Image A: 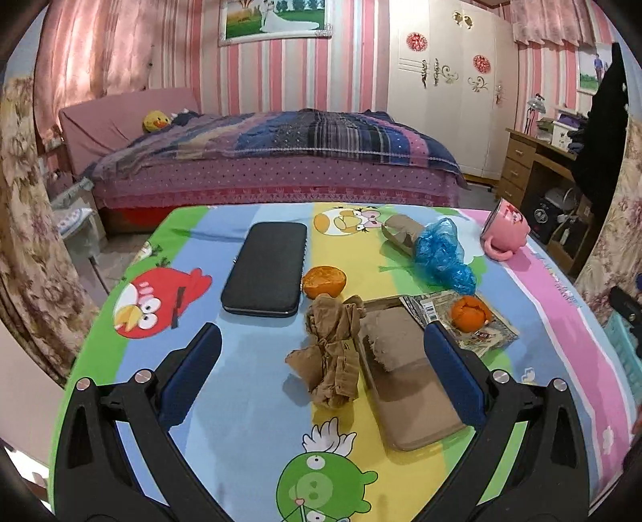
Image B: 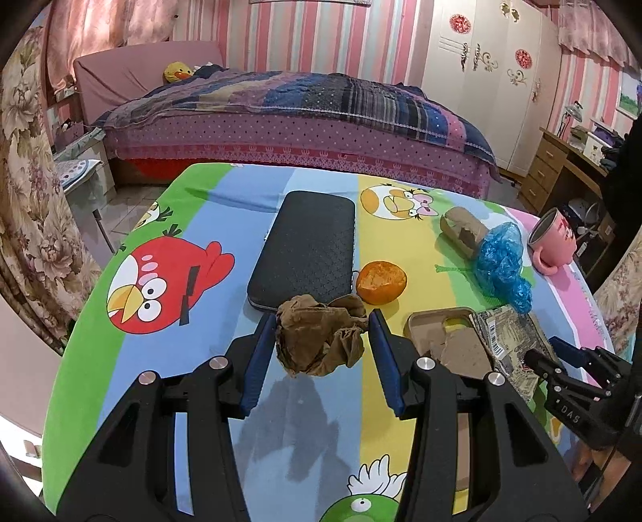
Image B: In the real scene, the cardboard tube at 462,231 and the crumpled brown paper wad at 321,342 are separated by 8 in, point to point.
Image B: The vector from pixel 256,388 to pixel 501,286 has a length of 10 in.
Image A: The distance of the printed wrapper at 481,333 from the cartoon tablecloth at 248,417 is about 9 in.
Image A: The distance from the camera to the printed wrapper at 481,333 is 8 in.
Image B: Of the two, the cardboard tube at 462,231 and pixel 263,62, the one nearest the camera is the cardboard tube at 462,231.
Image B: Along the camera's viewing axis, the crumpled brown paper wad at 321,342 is 4 in out.
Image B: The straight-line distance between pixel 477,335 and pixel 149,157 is 57 in.
